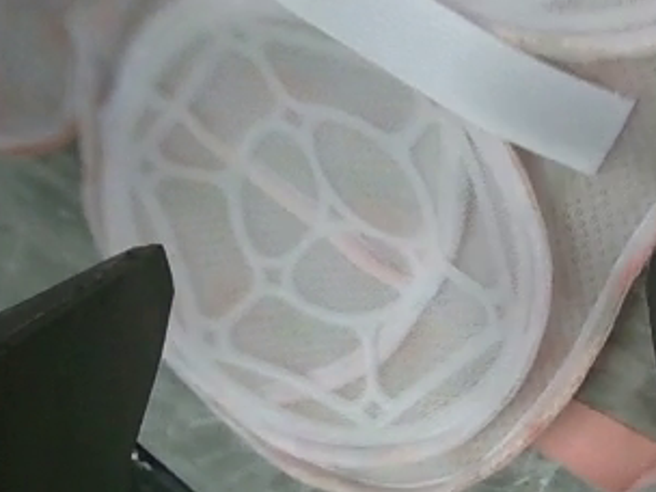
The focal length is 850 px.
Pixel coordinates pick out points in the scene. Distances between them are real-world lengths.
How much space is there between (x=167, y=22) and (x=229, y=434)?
0.162 metres

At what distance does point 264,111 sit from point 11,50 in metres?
0.113

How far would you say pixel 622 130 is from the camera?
211 mm

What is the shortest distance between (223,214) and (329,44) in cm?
7.8

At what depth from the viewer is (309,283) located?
0.291m

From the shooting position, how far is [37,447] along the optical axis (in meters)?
0.112

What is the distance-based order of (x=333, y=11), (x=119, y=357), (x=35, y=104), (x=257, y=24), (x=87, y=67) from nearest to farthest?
(x=119, y=357) < (x=333, y=11) < (x=257, y=24) < (x=87, y=67) < (x=35, y=104)

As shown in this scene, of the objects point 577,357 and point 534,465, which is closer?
point 577,357

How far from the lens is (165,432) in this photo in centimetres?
36.9

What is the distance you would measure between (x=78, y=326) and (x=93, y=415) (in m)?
0.014

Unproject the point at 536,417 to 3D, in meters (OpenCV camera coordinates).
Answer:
(0.061, 0.050, 0.249)

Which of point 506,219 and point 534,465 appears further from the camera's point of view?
point 534,465

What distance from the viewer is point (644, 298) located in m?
0.227

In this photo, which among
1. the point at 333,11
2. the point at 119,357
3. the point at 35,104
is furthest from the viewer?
the point at 35,104

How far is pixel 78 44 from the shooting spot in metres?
0.303

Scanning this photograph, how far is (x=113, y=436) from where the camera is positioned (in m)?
0.135

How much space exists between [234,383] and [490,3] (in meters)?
0.166

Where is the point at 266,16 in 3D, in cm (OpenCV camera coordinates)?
(-1.8, -7.0, 25.6)

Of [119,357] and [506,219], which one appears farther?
[506,219]

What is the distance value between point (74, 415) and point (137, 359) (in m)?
0.023

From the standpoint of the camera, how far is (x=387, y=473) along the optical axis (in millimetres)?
283

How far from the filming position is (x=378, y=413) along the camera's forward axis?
0.289m

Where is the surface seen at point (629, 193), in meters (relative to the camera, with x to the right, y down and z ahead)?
(0.080, -0.014, 0.218)
